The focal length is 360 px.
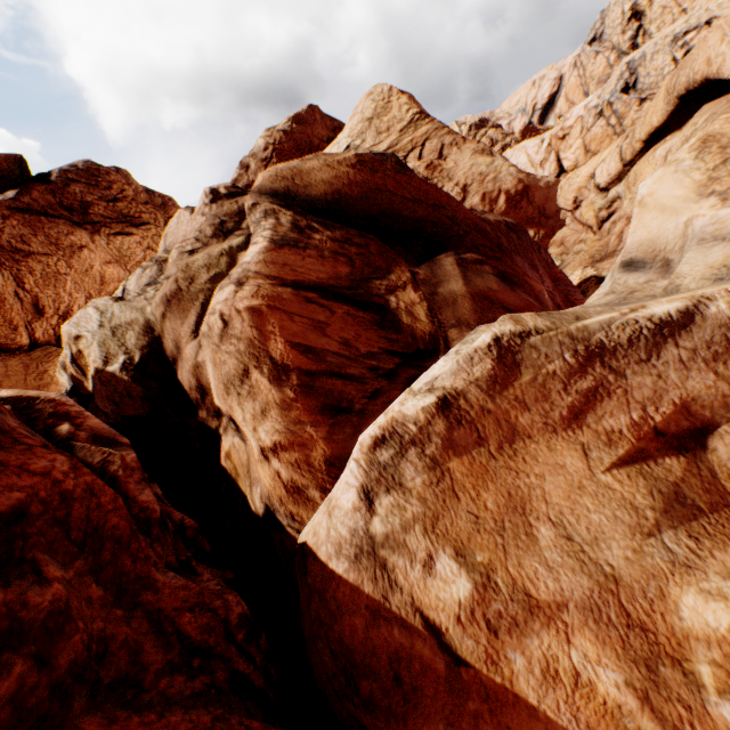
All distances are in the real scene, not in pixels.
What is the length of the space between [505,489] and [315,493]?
3191 mm

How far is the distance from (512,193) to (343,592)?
36224mm

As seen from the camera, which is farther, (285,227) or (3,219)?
(3,219)

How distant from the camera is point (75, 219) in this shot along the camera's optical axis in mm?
27156

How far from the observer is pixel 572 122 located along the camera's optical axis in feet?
158

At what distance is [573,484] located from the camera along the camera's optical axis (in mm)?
3607

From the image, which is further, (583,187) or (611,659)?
(583,187)

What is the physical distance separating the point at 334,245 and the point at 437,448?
643cm

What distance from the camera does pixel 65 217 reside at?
87.8 ft

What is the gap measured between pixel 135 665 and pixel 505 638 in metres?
3.39

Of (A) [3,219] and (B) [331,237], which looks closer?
(B) [331,237]

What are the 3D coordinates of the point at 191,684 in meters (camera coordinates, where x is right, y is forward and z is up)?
(-1.66, 3.49, -3.06)

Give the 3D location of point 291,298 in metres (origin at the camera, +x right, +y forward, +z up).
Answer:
(-1.43, 7.11, 1.30)

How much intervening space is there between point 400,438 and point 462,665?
206 cm

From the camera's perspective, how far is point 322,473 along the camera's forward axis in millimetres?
5836

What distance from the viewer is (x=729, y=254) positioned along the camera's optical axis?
13.2ft

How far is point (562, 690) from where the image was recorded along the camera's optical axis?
9.95ft

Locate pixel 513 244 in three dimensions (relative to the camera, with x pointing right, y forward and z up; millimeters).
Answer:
(5235, 12836, 4232)

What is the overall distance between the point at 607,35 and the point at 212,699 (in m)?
113

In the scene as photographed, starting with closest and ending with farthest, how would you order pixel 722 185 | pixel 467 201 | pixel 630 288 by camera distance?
pixel 722 185 → pixel 630 288 → pixel 467 201

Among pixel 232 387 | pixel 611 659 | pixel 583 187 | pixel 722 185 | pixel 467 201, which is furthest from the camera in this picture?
pixel 467 201

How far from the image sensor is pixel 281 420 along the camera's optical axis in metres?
5.99

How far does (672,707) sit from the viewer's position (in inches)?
111
